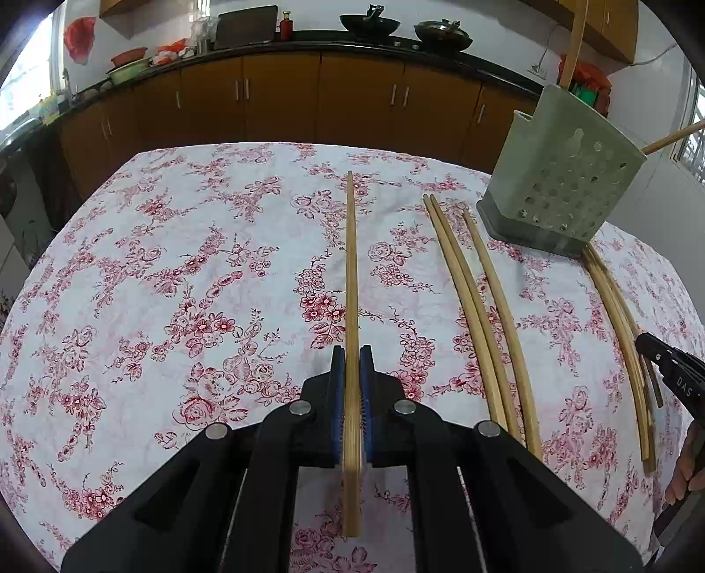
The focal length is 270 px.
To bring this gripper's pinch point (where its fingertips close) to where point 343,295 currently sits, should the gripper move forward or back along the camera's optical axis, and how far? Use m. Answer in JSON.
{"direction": "forward", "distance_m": 0.028}

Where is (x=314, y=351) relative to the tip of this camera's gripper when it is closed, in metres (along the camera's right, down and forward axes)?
(-0.019, -0.002, 0.004)

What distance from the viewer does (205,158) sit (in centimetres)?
26.4

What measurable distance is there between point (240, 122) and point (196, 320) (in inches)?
56.46

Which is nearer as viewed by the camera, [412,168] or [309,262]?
[309,262]

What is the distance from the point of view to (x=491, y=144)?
116.6 centimetres

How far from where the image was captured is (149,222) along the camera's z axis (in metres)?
0.185

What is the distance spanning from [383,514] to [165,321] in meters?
0.152

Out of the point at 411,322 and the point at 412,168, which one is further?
the point at 412,168

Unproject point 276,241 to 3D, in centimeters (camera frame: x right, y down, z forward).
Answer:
(-5.2, -3.1, 18.2)

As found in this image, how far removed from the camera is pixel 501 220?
0.205m

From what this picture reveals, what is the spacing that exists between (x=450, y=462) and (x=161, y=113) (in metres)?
1.817

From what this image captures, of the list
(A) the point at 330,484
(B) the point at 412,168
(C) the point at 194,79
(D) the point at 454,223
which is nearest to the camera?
(A) the point at 330,484

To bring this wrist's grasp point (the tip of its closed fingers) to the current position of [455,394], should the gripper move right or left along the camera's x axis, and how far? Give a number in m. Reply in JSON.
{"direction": "right", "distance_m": 0.054}

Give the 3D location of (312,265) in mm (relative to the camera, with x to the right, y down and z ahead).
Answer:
(-25, -13, 171)

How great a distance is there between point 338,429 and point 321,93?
1377 millimetres

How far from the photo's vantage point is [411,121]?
113.8 cm

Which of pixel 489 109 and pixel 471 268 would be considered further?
pixel 489 109

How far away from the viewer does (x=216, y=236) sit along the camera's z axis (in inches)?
7.10

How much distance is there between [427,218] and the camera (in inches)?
8.62

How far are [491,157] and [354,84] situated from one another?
0.810m

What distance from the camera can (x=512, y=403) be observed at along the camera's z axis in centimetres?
12.1

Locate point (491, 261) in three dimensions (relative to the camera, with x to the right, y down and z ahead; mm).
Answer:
(111, -20, 195)

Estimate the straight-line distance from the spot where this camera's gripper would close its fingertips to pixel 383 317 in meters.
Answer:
0.033

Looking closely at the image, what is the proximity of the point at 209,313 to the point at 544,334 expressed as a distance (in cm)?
21.8

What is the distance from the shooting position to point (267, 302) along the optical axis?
0.150 metres

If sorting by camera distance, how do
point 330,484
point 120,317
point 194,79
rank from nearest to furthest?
point 330,484
point 120,317
point 194,79
